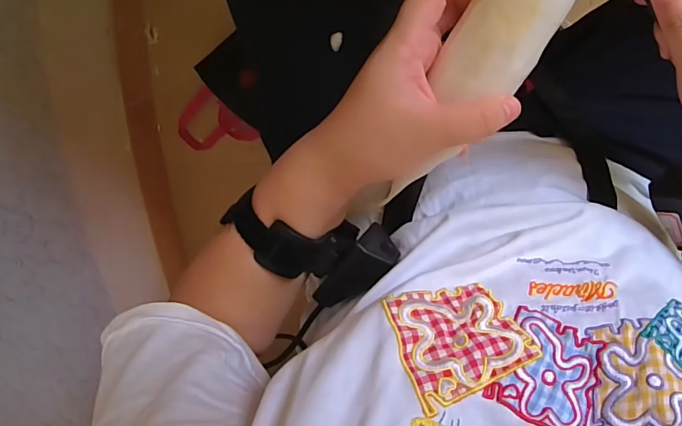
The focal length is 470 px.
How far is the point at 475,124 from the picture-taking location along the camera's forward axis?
0.223 metres

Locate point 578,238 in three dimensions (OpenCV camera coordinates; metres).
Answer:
(0.154, 0.021, 0.280)

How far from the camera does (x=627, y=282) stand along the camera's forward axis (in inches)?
9.73

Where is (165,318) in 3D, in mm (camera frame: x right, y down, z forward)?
(-114, 71, 287)

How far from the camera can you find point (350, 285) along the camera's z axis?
32.6 centimetres

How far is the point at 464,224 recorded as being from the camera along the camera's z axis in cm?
30.4

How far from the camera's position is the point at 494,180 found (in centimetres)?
31.9

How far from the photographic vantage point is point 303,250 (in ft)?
0.991

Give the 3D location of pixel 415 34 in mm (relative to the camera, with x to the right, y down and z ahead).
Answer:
(38, -92, 228)

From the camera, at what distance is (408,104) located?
233 millimetres

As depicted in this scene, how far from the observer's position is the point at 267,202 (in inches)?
11.44

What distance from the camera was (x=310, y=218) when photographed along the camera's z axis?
28.7 centimetres
